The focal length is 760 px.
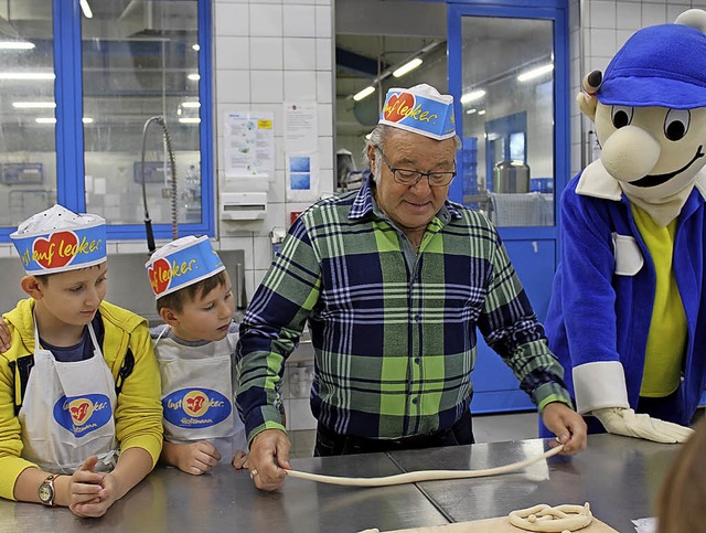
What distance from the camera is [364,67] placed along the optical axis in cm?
406

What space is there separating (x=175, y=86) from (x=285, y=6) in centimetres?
66

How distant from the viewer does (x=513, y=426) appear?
4.07 meters

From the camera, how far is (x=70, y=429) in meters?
1.46

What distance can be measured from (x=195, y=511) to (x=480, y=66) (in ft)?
11.5

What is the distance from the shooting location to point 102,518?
1.26 m

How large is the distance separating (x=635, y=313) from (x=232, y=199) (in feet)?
7.27

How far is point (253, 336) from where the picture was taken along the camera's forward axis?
5.03 feet

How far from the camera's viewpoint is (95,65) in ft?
11.9

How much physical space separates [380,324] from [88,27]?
273 centimetres

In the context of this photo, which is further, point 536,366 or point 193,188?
point 193,188

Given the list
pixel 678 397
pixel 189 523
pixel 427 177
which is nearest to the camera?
pixel 189 523

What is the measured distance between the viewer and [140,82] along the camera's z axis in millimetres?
3695

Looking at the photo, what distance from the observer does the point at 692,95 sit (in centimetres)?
159

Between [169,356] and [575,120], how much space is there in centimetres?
337

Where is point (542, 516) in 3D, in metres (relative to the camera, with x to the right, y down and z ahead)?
(0.31, 0.41, 1.24)

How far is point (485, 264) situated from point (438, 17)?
2776 millimetres

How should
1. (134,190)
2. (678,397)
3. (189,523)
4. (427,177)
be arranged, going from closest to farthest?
(189,523), (427,177), (678,397), (134,190)

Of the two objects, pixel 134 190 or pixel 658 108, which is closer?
pixel 658 108

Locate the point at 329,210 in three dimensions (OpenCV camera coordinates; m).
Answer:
(-0.05, -0.12, 1.65)

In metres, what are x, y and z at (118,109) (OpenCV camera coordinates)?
(-1.14, -0.76, 3.67)

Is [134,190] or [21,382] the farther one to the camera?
[134,190]

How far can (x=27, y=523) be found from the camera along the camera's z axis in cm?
124
